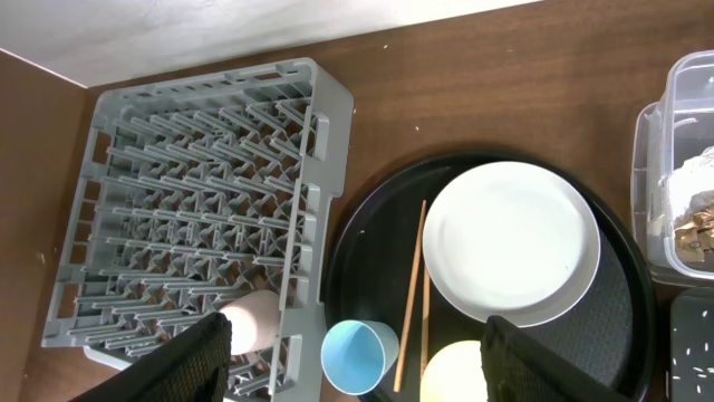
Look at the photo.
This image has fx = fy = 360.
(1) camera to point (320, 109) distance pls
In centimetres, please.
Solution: 48.0 centimetres, roughly.
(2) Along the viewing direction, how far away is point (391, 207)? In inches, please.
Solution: 19.5 inches, roughly.
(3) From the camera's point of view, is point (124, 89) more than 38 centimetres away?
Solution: yes
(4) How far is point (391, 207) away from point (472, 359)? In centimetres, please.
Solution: Close to 20.9 centimetres.
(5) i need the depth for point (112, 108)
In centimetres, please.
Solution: Estimated at 69.0 centimetres.
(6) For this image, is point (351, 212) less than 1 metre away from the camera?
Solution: yes
